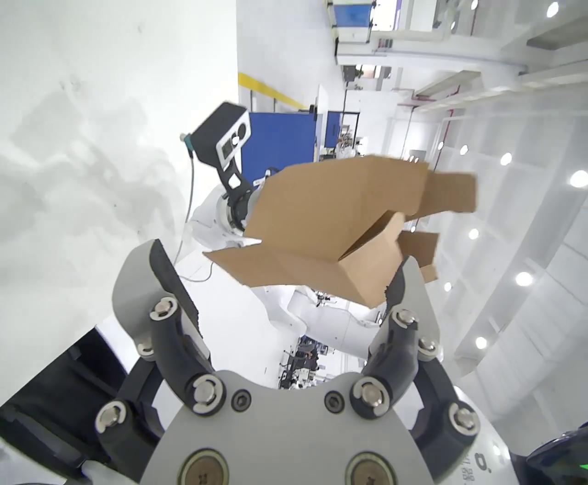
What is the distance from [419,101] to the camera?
6567 millimetres

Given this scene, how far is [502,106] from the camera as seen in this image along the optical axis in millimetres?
4823

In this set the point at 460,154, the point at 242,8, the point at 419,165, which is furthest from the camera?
the point at 460,154

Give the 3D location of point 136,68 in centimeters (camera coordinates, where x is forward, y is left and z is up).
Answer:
(27.7, 20.3, 24.4)

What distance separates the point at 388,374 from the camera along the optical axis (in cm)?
6.3

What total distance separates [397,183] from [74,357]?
93.9cm

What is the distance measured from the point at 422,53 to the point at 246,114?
23.247 feet

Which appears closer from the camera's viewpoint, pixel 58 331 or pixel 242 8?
pixel 58 331

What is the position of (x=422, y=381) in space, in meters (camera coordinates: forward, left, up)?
(0.072, -0.046, -0.045)

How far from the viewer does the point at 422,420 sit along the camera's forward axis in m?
0.07

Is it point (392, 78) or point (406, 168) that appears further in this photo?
point (392, 78)

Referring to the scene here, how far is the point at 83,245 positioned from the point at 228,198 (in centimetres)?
18.5

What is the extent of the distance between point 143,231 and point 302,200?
11.52 inches

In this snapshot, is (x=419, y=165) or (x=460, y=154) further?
(x=460, y=154)

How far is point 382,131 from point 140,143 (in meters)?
8.32

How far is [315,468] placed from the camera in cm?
4.7

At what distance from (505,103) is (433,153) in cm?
225.0

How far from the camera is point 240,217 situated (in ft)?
0.95

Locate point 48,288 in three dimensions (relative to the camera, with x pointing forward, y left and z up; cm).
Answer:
(22.3, 26.1, -4.4)

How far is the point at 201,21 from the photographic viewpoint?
370 mm

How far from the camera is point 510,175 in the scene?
452.0 cm

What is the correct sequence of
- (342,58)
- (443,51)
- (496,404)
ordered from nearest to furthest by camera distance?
(496,404)
(443,51)
(342,58)

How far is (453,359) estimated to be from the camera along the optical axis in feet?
17.39
